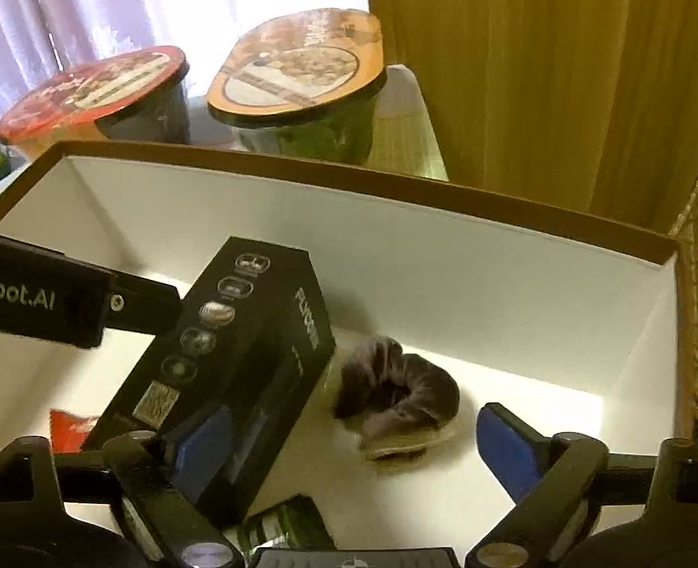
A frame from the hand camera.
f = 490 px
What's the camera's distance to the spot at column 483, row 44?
Roughly 19.2 inches from the viewpoint.
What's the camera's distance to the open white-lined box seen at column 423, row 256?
Roughly 8.4 inches from the viewpoint.
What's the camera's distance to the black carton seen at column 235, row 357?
Roughly 7.5 inches from the viewpoint.
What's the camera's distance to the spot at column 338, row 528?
Roughly 8.4 inches from the viewpoint.
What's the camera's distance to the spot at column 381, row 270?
Roughly 9.1 inches from the viewpoint.
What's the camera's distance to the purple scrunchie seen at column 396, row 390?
Roughly 8.8 inches from the viewpoint.
